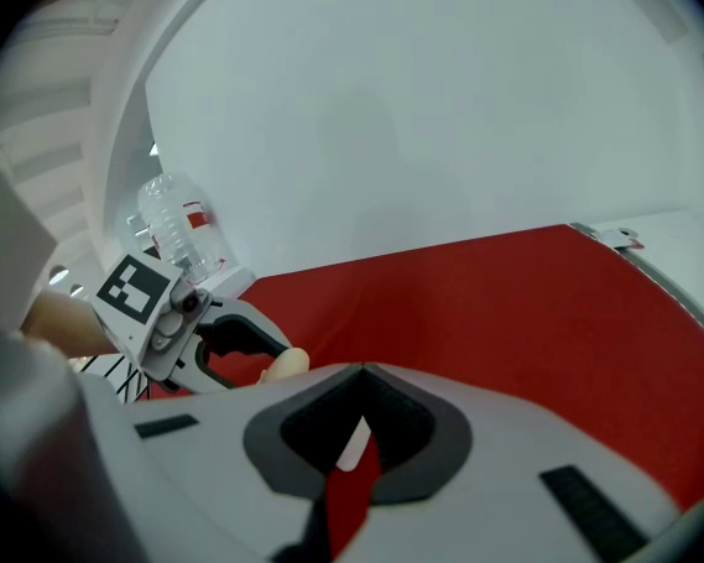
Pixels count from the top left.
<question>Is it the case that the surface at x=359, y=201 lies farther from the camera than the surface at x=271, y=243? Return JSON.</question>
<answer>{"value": false}</answer>
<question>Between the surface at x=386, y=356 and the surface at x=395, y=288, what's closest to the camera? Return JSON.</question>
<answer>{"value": "surface at x=386, y=356"}</answer>
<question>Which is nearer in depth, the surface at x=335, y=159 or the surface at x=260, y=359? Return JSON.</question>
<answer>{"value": "surface at x=260, y=359"}</answer>
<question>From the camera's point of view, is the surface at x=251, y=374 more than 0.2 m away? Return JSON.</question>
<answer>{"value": true}</answer>
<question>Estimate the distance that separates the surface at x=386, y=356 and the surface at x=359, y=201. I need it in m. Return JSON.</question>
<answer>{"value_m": 0.419}</answer>
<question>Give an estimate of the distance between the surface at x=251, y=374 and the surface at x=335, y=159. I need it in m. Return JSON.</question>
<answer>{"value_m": 0.554}</answer>
